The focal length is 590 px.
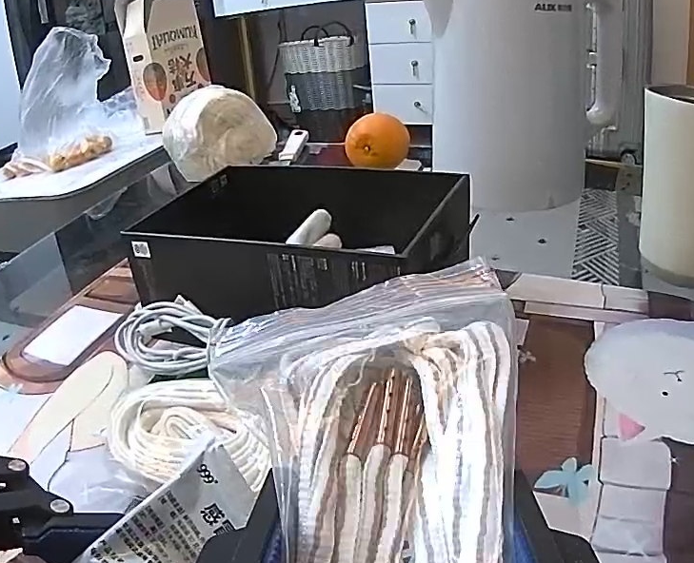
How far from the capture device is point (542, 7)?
0.407 metres

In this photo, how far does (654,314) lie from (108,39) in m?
2.711

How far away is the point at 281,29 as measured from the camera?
2.523 metres

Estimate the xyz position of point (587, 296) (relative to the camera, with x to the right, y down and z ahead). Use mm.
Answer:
(153, 7, 350)

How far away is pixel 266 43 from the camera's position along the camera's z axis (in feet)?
8.223

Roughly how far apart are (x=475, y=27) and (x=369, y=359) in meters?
0.389

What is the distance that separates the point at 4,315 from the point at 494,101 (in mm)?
440

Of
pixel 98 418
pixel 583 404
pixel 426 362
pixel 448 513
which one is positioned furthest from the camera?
pixel 98 418

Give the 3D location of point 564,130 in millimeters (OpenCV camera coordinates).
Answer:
(182, -133, 465)

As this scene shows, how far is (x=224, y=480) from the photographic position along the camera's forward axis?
184 mm

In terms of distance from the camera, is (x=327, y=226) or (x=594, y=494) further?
(x=327, y=226)

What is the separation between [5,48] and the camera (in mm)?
2684

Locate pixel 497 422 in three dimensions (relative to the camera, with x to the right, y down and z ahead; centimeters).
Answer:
(3.0, 2.8, 11.0)

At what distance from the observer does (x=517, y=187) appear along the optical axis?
482mm

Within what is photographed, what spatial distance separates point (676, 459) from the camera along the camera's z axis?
22.3 centimetres

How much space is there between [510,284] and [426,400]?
0.277 m

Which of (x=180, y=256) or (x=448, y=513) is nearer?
(x=448, y=513)

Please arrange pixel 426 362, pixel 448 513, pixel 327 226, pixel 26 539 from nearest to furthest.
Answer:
pixel 448 513 → pixel 426 362 → pixel 26 539 → pixel 327 226

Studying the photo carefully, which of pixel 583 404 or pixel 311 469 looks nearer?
pixel 311 469

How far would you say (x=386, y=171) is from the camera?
369 millimetres

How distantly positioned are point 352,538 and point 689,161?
323 millimetres

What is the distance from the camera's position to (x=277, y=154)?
2.240 ft

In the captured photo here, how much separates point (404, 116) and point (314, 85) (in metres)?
0.404
